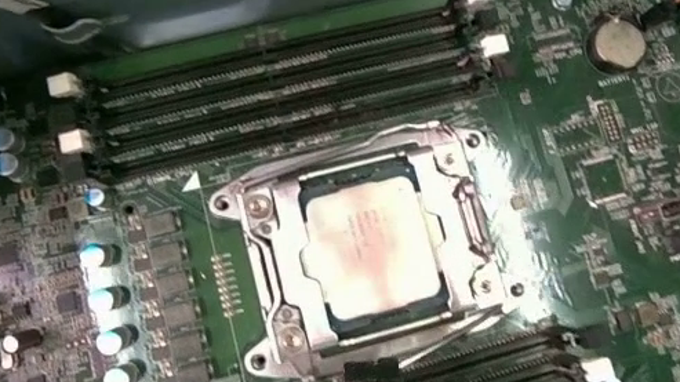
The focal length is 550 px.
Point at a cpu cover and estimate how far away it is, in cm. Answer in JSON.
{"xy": [286, 283], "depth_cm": 18.6}
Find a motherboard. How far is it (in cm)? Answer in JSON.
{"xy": [620, 181], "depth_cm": 20.6}
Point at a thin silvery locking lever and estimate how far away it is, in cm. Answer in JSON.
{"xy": [317, 155], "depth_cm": 19.7}
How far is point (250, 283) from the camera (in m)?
0.19
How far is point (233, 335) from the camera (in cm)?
18.7
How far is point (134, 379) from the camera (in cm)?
18.0
